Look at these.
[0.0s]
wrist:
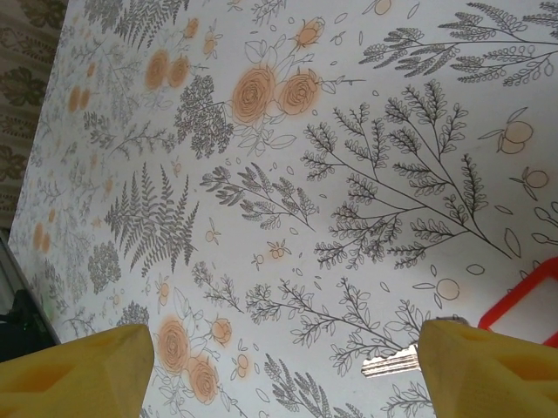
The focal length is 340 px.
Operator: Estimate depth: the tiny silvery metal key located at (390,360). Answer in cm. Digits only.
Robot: 15.5
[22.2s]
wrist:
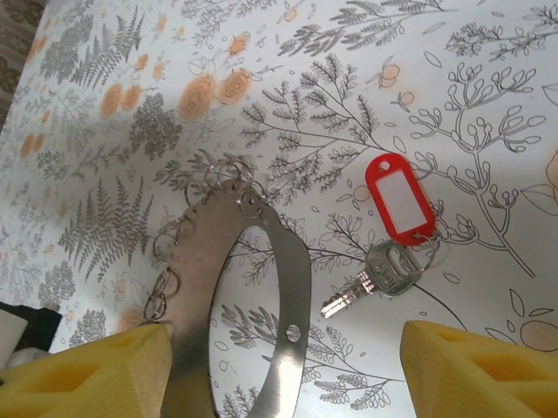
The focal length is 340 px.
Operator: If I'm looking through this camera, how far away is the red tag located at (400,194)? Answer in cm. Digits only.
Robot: 16.5
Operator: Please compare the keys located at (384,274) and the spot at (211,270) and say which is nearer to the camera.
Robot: keys located at (384,274)
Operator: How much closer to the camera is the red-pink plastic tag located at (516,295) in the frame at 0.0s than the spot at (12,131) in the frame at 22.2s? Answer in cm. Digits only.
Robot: 41.1
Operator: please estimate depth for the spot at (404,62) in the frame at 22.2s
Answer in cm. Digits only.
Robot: 18.2
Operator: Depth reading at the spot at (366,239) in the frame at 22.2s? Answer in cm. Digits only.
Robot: 17.1
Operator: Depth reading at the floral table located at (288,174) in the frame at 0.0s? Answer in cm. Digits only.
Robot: 20.7
